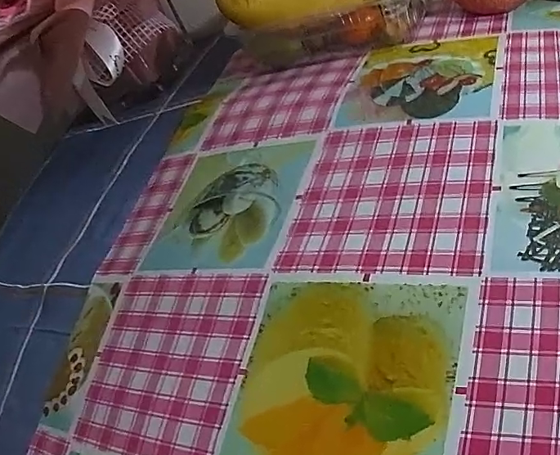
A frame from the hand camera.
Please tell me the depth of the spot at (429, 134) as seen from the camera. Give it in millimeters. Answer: about 325 mm
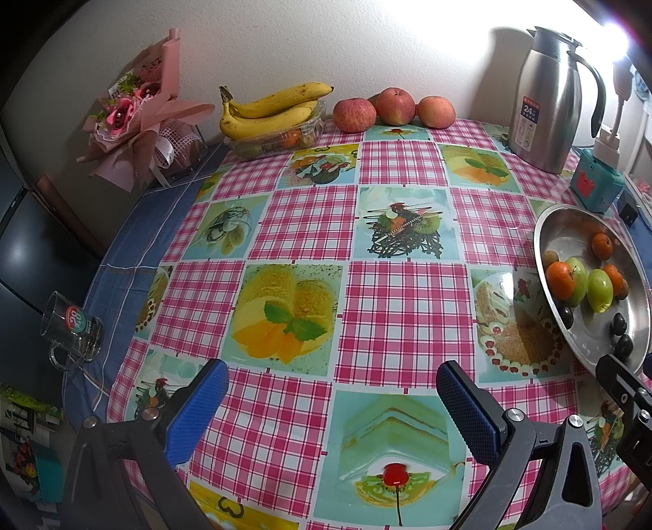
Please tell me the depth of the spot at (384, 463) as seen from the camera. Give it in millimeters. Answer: about 159 mm
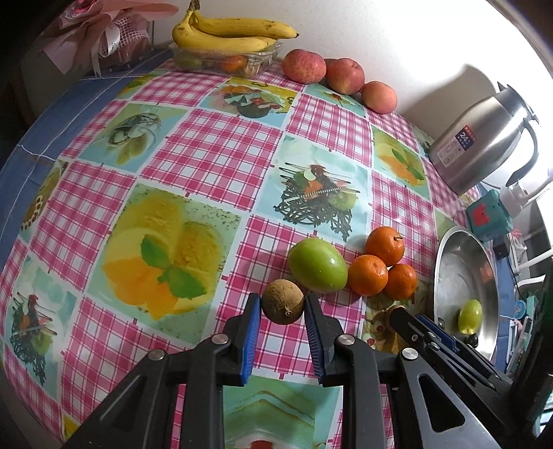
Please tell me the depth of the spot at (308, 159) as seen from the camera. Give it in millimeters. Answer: about 231 mm
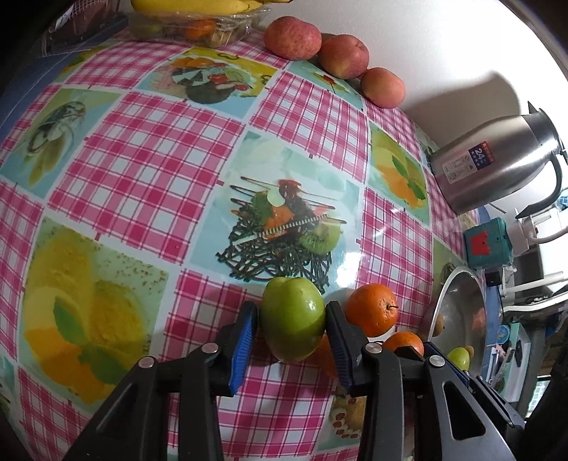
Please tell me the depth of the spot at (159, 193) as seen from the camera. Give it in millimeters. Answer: about 122 mm
